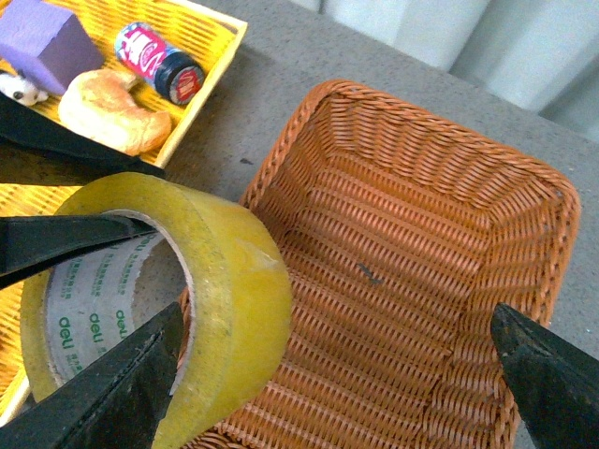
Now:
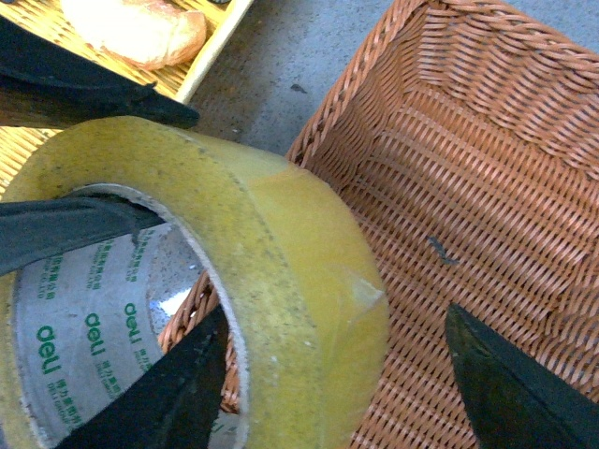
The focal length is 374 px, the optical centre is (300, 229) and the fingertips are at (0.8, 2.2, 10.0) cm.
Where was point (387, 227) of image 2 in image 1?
[324, 260]
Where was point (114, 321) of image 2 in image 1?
[109, 321]
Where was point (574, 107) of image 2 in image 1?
[446, 156]
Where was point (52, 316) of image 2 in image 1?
[69, 311]
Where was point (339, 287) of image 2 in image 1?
[245, 251]
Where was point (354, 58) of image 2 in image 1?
[280, 135]
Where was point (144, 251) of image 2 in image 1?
[130, 271]
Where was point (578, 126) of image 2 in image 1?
[453, 170]
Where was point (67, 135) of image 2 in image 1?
[88, 187]
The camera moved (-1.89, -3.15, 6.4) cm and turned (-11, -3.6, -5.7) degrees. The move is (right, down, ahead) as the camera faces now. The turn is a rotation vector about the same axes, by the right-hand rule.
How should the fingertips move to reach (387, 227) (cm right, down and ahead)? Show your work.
In image 1: (324, 260)
Lens distortion: small
Without the rotation = (324, 260) rotated by (11, 3.6, 5.7) degrees = (348, 191)
Shift in x = 348 - 387 = -39 px
Pixels from centre = 348 - 300 = 48 px
Depth = (focal length * move right - pixels from centre * move ahead) / shift = (374 * (-1.89) - 48 * 6.4) / (-39) = (-706.86 - 307.2) / (-39) = -1014.06 / (-39) = 26.0 cm
Right of the camera = (x - centre x) * depth / focal length = (387 - 300) * 26.0 / 374 = 6.0 cm
Down from the camera = (y - centre y) * depth / focal length = (227 - 229) * 26.0 / 374 = -0.1 cm
From the fingertips = (right, down, depth) - fingertips = (6.0, -0.1, 26.0) - (0.8, 2.2, 10.0) = (5.2, -2.3, 16.0) cm
Between the fingers? no
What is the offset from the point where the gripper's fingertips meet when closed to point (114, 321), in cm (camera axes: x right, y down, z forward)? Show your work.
In image 1: (109, 321)
Lens distortion: small
Without the rotation = (109, 321) rotated by (11, 3.6, 5.7) degrees = (137, 229)
Shift in y = 229 - 321 = -92 px
Pixels from centre = 229 - 229 = 0 px
Depth = (focal length * move down - pixels from centre * move ahead) / shift = (374 * (-3.15) - 0 * 6.4) / (-92) = (-1178.1 - 0) / (-92) = -1178.1 / (-92) = 12.8 cm
Right of the camera = (x - centre x) * depth / focal length = (114 - 300) * 12.8 / 374 = -6.4 cm
Down from the camera = (y - centre y) * depth / focal length = (321 - 229) * 12.8 / 374 = 3.1 cm
From the fingertips = (right, down, depth) - fingertips = (-6.4, 3.1, 12.8) - (0.8, 2.2, 10.0) = (-7.2, 0.9, 2.8) cm
Between the fingers? no
